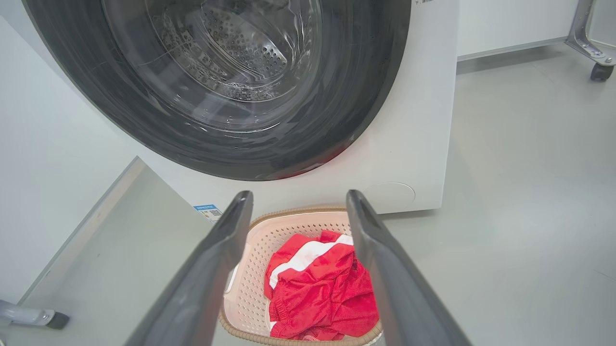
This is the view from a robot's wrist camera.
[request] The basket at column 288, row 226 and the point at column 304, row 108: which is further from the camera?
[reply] Looks like the basket at column 288, row 226.
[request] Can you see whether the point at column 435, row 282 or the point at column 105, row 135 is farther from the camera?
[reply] The point at column 105, row 135 is further away.
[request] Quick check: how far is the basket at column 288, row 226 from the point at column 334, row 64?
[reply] About 32.0 cm, straight-line.
